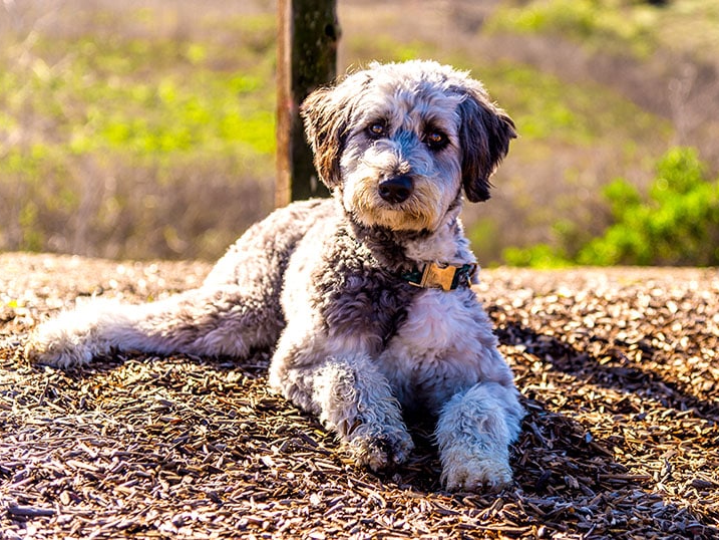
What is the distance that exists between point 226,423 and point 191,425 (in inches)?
7.3

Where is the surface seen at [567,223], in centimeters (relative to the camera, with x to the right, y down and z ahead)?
(341, -77, 1404)

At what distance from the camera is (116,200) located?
15587 mm

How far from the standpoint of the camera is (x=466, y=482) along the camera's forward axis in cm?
409

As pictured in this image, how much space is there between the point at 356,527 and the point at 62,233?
40.0ft

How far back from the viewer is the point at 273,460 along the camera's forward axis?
4.31 metres

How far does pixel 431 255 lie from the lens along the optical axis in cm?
471

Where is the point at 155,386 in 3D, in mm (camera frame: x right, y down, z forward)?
(-1202, 690, 5082)

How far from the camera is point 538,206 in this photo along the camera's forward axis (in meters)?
17.1

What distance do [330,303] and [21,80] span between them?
13608 mm

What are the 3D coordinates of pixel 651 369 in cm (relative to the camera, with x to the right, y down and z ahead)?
(203, 69, 595)

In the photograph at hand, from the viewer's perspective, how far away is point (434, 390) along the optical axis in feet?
15.7

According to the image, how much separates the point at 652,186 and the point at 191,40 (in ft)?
54.4

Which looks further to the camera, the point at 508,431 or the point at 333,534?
the point at 508,431

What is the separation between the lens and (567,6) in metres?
32.6

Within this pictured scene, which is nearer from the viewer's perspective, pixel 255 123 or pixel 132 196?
pixel 132 196

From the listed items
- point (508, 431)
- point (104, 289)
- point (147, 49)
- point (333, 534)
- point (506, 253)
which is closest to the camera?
point (333, 534)

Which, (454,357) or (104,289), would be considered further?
(104,289)

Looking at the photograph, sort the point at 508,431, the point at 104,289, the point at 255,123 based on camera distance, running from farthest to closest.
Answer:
the point at 255,123 > the point at 104,289 > the point at 508,431

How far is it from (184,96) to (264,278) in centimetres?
1719

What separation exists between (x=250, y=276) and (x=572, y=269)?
16.2 feet

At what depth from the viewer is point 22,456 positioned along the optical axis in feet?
13.7

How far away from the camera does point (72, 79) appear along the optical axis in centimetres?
2032
